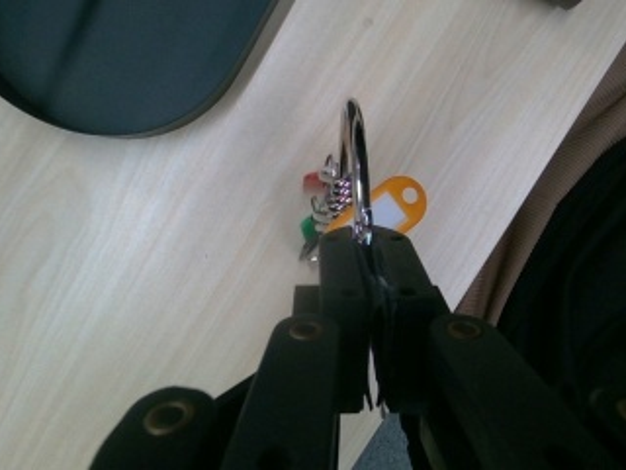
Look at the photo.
| sensor-to-pixel (452, 445) distance | 65 millimeters |
| 3D distance between pixel (413, 47) and pixel (452, 445) | 248 millimeters |
| nearer to lens (pixel (448, 439) / pixel (540, 85)) | pixel (448, 439) |
